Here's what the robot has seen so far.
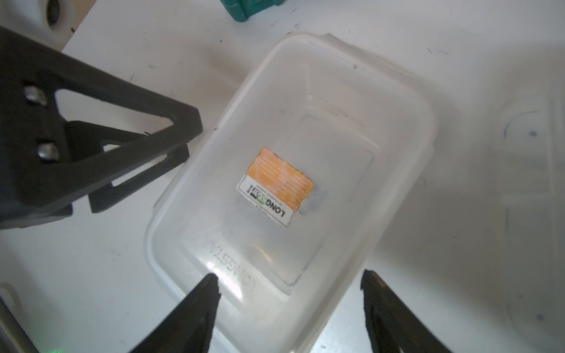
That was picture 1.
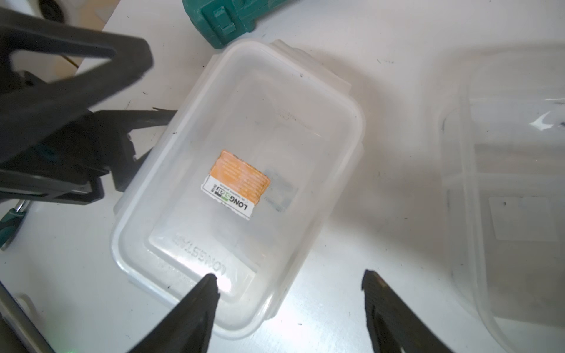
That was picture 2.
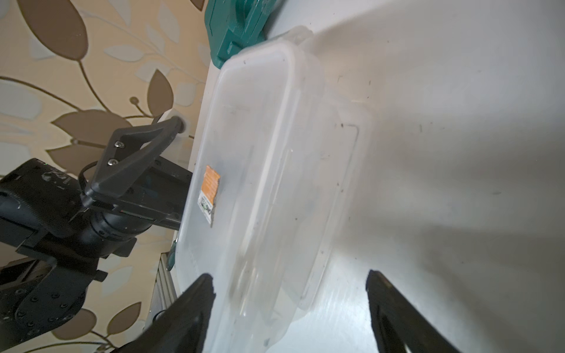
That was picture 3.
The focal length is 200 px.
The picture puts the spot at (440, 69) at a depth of 113 millimetres.
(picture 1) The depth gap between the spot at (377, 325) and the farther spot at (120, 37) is 195 millimetres.
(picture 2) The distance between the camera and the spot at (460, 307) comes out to 170 millimetres.
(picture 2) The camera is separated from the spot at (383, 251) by 191 millimetres.
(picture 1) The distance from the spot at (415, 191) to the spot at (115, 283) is 316 millimetres.
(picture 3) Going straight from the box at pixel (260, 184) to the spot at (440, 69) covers 118 millimetres.
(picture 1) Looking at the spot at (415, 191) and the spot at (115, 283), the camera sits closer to the spot at (415, 191).
